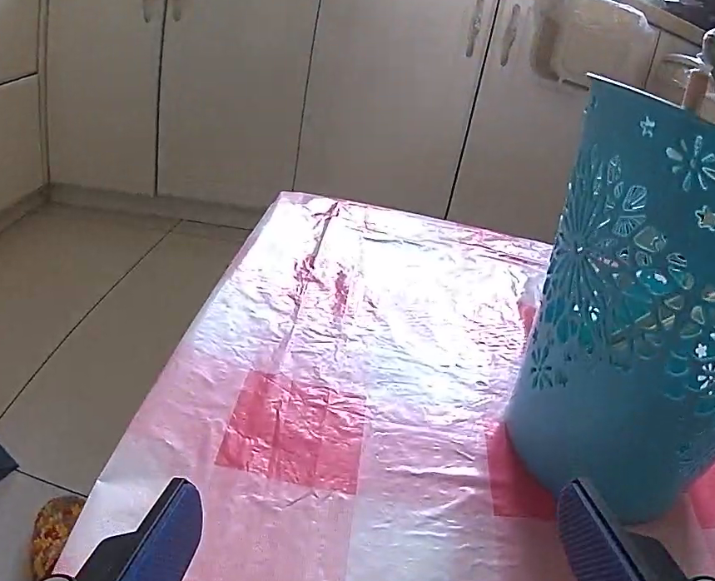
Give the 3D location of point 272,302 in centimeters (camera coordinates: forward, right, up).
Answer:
(27.2, -4.5, -0.6)

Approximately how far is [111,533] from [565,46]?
103.5cm

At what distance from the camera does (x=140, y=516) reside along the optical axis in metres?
0.150

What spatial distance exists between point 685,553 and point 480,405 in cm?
12.2

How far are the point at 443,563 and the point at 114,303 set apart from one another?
38.45 inches

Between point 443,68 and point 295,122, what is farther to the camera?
point 295,122

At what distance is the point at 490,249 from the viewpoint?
39.0 cm

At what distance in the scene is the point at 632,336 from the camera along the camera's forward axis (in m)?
0.149

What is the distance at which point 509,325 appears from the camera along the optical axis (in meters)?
0.300

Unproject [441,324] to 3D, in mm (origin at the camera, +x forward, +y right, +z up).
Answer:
(288, 48, -19)

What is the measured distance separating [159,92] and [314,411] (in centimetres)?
115.7

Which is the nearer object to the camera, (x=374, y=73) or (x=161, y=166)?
(x=374, y=73)

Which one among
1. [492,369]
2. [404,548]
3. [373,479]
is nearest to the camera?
[404,548]

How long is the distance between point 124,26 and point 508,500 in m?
1.290

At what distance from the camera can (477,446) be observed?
0.212m

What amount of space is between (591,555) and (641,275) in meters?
0.089

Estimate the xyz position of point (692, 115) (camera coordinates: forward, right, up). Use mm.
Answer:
(113, 91, 51)

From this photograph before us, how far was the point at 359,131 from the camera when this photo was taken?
3.713 ft

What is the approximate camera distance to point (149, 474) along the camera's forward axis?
16.6cm

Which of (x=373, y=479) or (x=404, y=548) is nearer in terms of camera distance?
(x=404, y=548)

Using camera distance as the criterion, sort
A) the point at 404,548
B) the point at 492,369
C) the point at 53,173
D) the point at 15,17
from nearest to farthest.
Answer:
the point at 404,548, the point at 492,369, the point at 15,17, the point at 53,173

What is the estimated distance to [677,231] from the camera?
5.04 inches

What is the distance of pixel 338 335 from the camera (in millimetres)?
262
